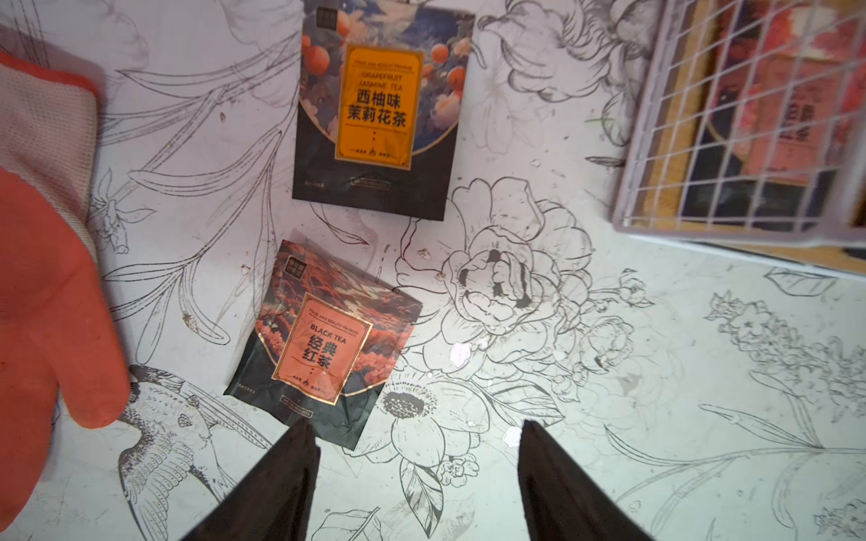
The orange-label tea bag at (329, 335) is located 0.08 m from the end effector's fingertips.
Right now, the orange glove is 0.19 m from the gripper tips.
